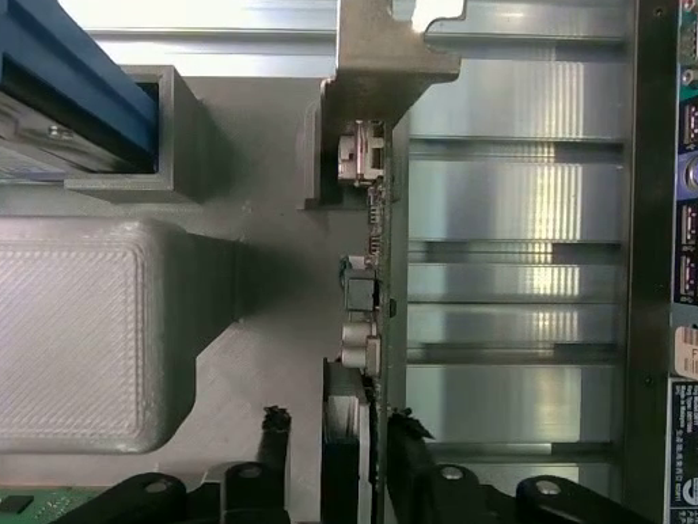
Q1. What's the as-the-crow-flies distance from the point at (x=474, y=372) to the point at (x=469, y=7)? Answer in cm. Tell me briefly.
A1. I get 14.3cm.

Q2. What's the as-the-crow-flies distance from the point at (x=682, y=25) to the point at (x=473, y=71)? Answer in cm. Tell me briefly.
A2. I get 7.2cm.

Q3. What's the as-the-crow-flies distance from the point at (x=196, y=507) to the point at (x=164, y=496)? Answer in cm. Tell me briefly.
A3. I get 0.7cm.

